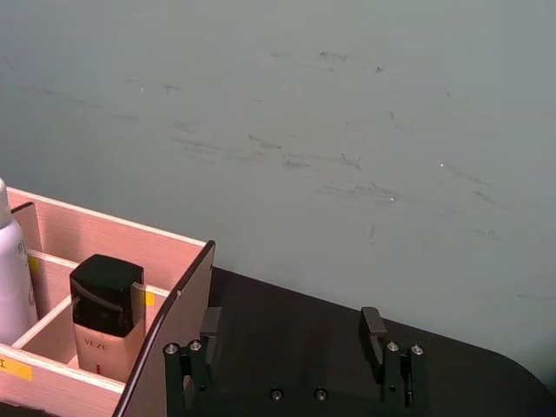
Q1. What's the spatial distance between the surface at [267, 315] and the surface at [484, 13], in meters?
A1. Around 0.373 meters, point to point.

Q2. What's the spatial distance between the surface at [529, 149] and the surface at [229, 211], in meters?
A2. Around 0.336 meters, point to point.

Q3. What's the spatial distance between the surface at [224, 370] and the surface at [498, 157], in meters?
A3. Around 0.348 meters, point to point.

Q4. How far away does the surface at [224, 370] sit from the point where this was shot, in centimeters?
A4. Maybe 33.3 centimeters.

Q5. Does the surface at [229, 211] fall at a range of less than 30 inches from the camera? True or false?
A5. true

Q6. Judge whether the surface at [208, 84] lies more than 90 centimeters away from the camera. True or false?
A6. false

